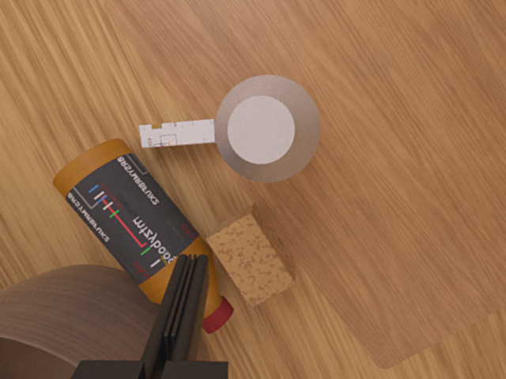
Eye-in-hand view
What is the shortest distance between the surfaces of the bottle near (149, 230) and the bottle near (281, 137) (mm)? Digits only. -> 71
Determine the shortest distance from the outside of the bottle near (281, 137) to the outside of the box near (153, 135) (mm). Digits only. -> 16
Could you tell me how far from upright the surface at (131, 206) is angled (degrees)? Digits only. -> 55
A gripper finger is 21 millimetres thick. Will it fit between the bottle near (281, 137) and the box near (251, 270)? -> yes
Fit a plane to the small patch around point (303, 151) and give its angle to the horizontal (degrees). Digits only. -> 57
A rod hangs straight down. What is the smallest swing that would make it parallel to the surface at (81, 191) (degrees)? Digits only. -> 87
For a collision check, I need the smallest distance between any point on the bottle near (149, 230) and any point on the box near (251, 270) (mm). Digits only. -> 6
